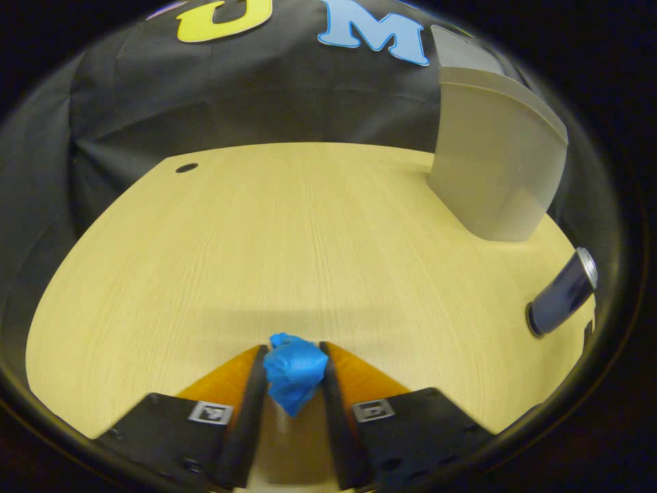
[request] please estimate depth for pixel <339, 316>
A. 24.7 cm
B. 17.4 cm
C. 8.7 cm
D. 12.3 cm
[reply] B. 17.4 cm
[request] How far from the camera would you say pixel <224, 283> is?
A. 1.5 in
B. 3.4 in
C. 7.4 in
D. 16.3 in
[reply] C. 7.4 in
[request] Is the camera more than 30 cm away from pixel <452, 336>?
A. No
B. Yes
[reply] A. No
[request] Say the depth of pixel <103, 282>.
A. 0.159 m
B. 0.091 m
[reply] A. 0.159 m
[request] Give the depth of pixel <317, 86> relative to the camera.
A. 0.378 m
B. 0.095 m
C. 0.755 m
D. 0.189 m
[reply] A. 0.378 m
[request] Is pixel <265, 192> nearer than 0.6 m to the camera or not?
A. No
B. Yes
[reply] B. Yes
